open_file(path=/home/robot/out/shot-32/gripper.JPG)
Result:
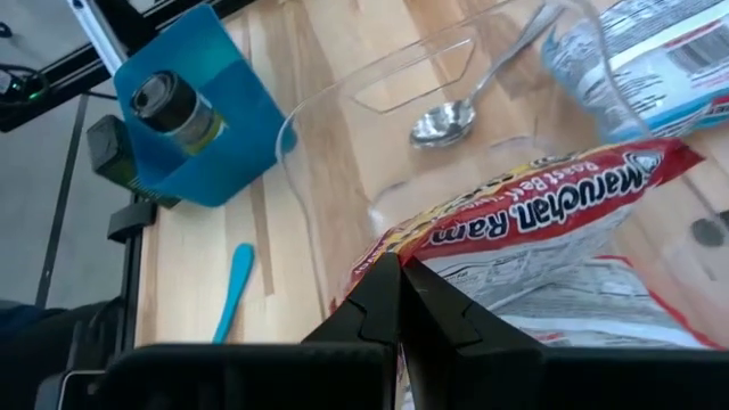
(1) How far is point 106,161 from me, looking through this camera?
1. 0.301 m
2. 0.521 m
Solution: 1
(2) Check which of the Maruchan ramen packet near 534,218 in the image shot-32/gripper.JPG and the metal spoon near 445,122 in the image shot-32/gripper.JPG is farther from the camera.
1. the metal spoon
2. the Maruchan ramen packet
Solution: 1
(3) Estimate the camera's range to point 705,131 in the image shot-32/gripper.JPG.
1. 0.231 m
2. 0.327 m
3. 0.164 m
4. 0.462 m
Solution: 1
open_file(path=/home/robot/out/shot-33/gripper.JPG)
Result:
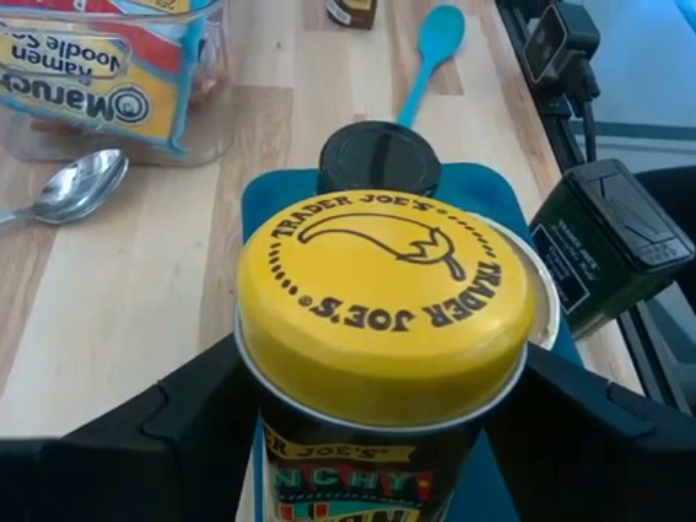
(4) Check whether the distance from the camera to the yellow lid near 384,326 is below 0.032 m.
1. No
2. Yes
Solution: 1
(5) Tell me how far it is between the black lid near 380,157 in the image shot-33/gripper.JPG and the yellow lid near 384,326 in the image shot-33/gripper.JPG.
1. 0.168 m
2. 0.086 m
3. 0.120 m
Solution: 3
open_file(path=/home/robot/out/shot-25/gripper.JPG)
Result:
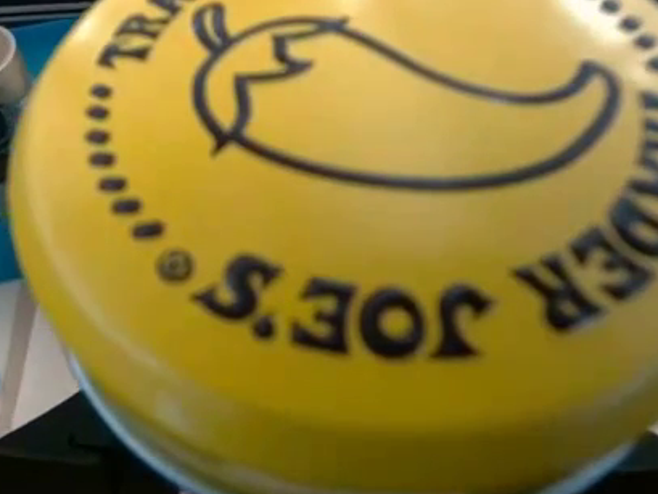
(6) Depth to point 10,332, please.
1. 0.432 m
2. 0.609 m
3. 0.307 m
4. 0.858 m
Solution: 3
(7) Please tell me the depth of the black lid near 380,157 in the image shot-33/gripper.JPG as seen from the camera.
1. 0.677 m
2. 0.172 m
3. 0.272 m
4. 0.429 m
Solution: 2
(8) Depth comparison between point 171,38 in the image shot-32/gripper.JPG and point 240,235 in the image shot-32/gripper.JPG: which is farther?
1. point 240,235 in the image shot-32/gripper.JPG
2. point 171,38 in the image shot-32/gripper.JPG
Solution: 2
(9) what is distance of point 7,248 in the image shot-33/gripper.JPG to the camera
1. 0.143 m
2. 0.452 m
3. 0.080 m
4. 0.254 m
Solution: 4
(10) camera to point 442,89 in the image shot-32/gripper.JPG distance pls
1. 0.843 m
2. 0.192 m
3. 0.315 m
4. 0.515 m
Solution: 3
